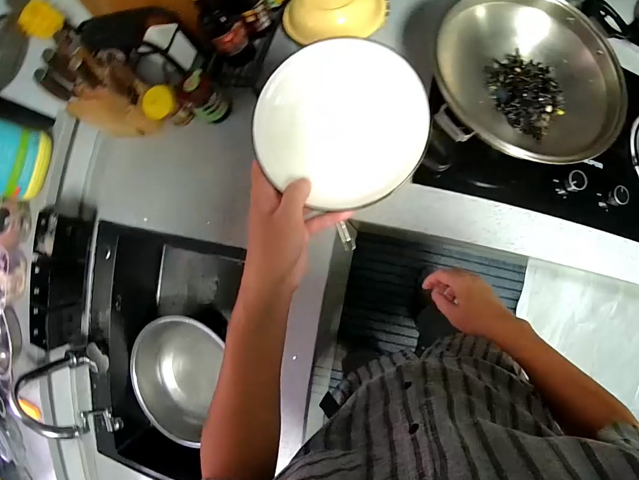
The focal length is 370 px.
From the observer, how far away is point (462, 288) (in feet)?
1.566

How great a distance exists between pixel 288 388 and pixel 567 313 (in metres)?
1.269

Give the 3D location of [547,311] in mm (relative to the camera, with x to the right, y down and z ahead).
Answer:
(933, 284, 1304)

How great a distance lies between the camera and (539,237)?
0.609m

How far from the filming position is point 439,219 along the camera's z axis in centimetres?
64.3

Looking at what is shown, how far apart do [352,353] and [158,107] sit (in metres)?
1.099

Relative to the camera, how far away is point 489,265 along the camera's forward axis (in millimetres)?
1357

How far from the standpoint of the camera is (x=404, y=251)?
1429mm

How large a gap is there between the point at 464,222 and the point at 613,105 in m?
0.358

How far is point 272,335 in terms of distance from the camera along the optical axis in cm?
35.4

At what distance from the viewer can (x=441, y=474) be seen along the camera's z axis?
232 mm

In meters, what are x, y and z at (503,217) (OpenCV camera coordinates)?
(0.332, -0.047, 0.619)

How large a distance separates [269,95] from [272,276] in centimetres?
18.6

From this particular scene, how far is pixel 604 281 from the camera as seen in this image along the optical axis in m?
1.242

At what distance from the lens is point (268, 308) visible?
1.128ft

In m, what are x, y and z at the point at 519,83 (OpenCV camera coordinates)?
(0.337, -0.295, 0.554)
